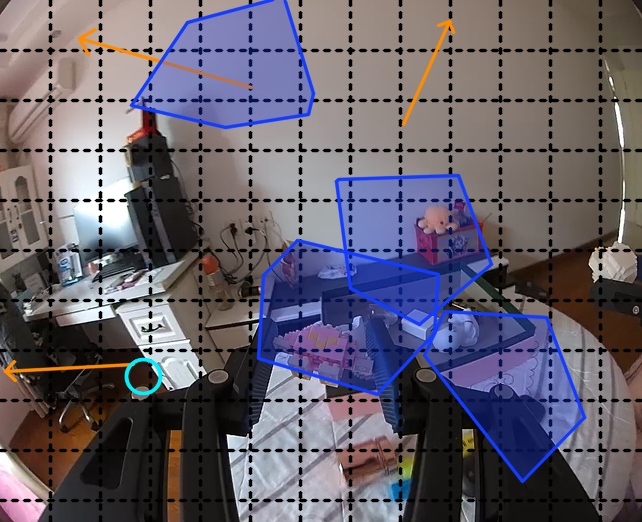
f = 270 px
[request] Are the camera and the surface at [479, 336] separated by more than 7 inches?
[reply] Yes.
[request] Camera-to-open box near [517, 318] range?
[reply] ~12 inches.
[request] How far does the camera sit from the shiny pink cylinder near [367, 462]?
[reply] ~8 inches.
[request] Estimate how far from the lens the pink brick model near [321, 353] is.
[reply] ~4 inches.
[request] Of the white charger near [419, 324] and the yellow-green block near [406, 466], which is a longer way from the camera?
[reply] The white charger.
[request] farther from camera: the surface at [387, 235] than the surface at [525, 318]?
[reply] Yes.
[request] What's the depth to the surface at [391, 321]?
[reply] ~17 inches.
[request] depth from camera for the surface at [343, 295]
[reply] ~19 inches.
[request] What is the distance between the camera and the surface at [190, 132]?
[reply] ~45 inches.
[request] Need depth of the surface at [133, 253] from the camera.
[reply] ~49 inches.
